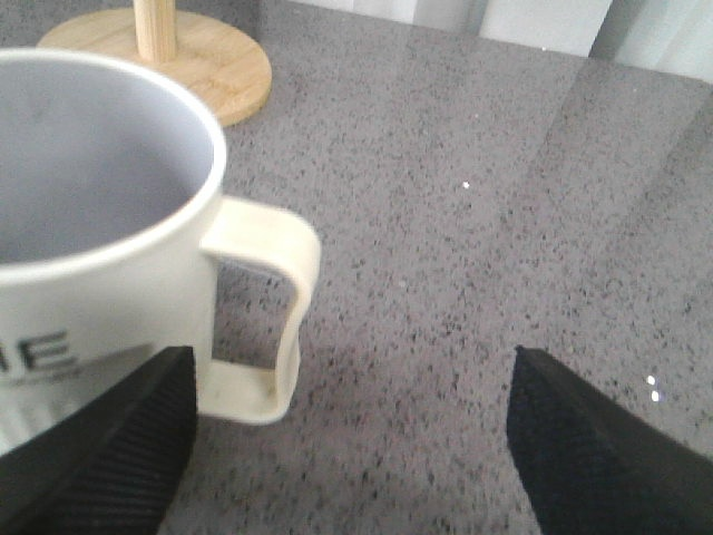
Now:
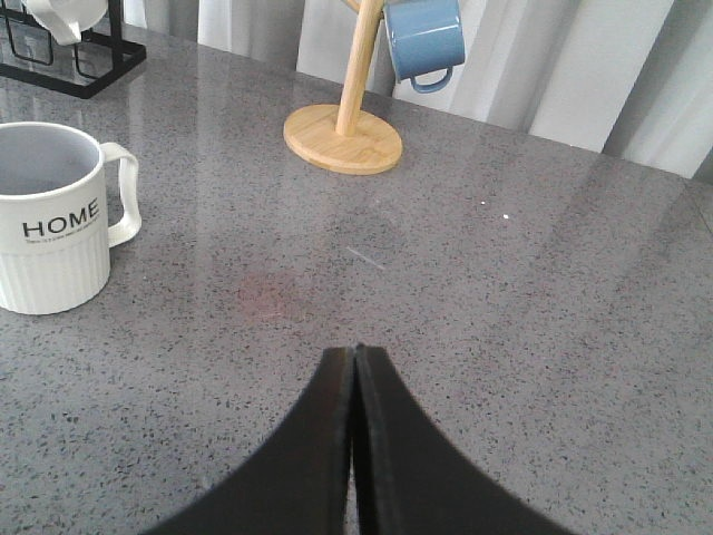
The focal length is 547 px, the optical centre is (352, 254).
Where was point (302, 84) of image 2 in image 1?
out of view
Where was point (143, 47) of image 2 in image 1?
out of view
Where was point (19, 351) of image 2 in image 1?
out of view
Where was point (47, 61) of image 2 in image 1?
out of view
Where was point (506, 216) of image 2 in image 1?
[467, 186]
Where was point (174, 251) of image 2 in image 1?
out of view
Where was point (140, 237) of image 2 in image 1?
out of view
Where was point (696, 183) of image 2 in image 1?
out of view
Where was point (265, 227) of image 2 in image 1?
out of view
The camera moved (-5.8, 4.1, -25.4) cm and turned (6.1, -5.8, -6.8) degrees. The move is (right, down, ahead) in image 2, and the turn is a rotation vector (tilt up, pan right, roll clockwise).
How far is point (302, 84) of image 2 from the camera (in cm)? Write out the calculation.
Same point in image 1: out of view, so can't triangulate
Estimated depth ≈ 69.0 cm
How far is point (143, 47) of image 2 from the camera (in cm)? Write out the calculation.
Same point in image 1: out of view, so can't triangulate
Estimated depth ≈ 65.1 cm
